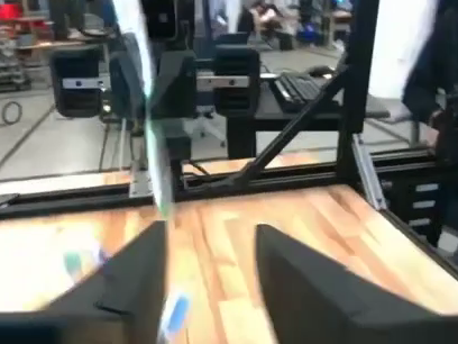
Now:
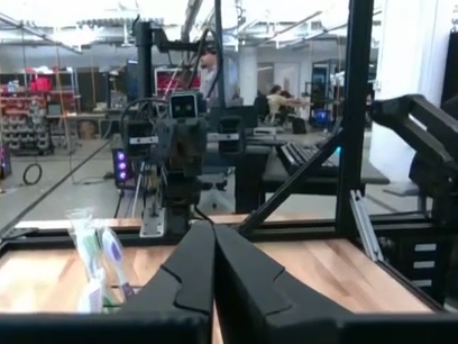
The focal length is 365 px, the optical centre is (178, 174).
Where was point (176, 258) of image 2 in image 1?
on the gripper
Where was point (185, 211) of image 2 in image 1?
[177, 168]
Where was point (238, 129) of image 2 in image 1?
moved
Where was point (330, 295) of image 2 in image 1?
[334, 253]
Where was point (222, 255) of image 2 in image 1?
on the gripper
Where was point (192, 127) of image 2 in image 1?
moved
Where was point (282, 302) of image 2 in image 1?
on the gripper
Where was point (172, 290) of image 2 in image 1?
on the gripper
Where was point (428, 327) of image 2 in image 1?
on the gripper
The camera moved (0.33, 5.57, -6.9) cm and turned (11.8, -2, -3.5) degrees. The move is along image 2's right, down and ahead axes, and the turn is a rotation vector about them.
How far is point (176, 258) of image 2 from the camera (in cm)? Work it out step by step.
In image 1: it moves with the camera, so can't triangulate
Estimated depth: about 8.1 cm
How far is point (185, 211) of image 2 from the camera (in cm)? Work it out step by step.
In image 1: (177, 168)
Lens distortion: small
Corrected for the turn = (177, 168) rotated by (-11.8, 2, 3.5) degrees = (188, 244)
Shift in y = 244 - 211 = 33 px
Pixels from centre = 244 - 174 = 70 px
Depth = (focal length * move down - pixels from centre * move ahead) / shift = (365 * 5.57 - 70 * (-6.9)) / 33 = (2033.05 - (-483)) / 33 = 2516.05 / 33 = 76.2 cm
